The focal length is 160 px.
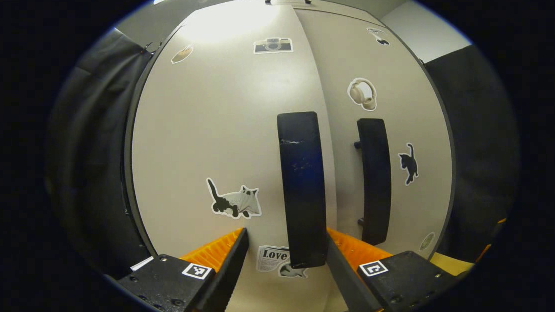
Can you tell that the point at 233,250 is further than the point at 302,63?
No

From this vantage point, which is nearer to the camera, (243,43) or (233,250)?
(233,250)

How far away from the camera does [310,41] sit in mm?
167

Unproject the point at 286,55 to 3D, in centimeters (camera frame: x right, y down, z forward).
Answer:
(1.0, -13.4, 15.3)

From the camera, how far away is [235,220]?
137 millimetres

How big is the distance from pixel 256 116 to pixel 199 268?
0.143 m

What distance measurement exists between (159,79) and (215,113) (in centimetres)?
13.3

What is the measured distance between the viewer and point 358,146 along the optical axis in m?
0.150

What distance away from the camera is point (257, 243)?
0.134 meters

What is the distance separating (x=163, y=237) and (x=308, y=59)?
30.1 cm

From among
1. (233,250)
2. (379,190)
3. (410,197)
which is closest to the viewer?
(233,250)

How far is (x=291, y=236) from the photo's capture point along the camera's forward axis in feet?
0.339

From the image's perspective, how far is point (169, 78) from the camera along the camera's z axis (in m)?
0.155

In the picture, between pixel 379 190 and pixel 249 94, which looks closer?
pixel 379 190

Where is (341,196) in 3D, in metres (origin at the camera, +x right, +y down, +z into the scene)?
(0.065, 0.047, 0.149)

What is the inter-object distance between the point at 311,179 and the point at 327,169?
41 mm

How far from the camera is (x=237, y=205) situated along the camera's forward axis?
138mm

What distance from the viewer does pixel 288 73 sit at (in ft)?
0.492

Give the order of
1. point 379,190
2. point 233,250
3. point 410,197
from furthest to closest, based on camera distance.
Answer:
point 410,197
point 379,190
point 233,250

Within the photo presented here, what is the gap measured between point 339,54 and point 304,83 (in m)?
0.096

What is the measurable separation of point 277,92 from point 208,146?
0.090 m

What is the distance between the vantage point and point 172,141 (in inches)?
5.73

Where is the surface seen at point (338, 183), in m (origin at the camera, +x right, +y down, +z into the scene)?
(0.062, 0.032, 0.150)
